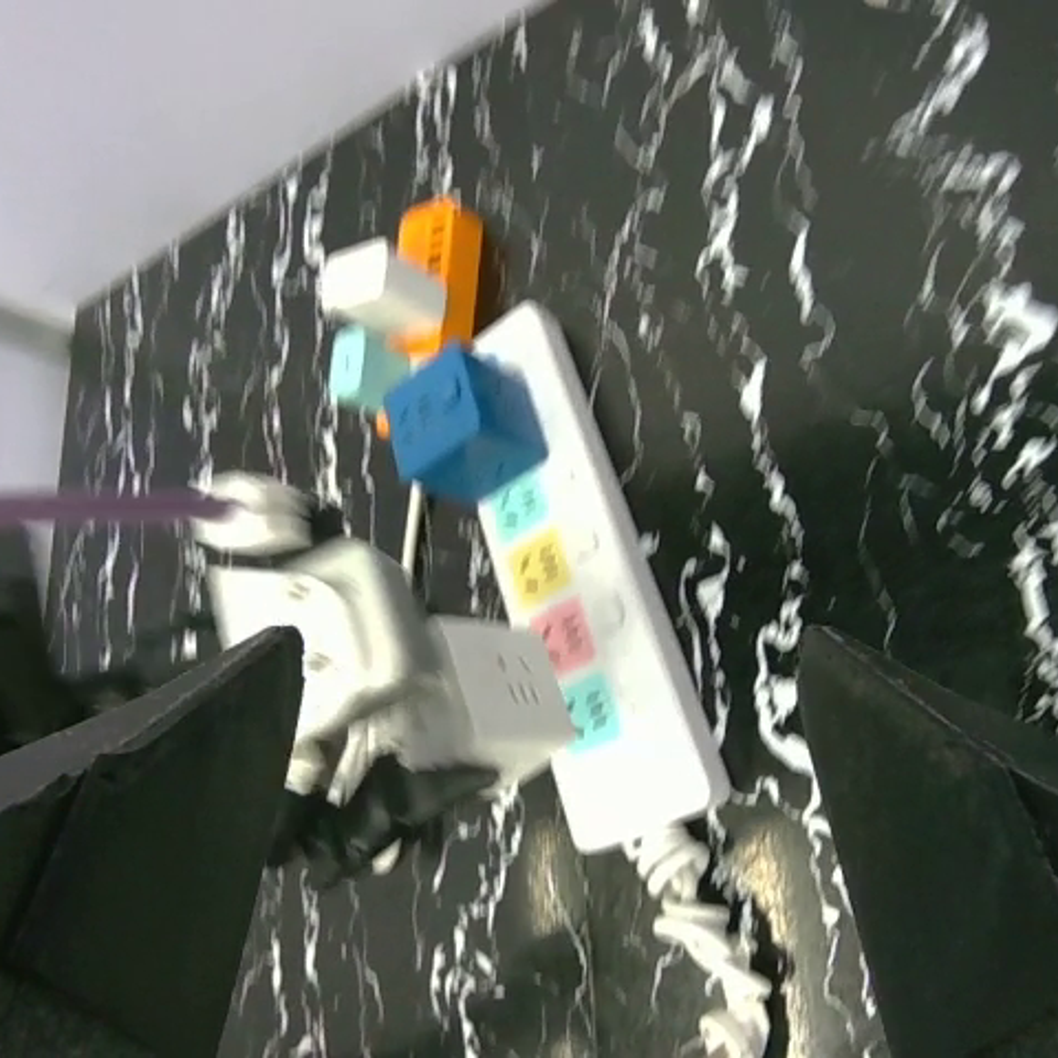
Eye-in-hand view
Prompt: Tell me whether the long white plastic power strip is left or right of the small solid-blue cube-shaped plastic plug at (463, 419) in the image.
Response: Right.

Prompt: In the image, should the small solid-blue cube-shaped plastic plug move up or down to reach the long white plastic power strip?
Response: Down.

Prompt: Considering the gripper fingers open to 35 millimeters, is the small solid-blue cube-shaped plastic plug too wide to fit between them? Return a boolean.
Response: True

